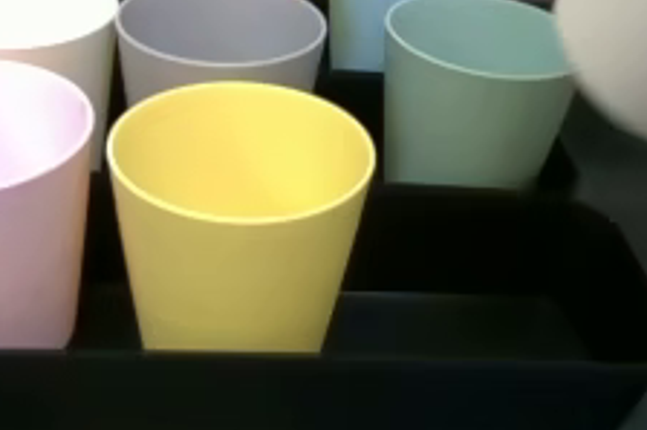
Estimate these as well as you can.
measured depth of the white cup at x=15, y=12 (inches): 13.9
the yellow cup at x=238, y=157 width, estimated (inches): 2.5
the tray at x=501, y=327 vs the yellow cup at x=238, y=157 farther: tray
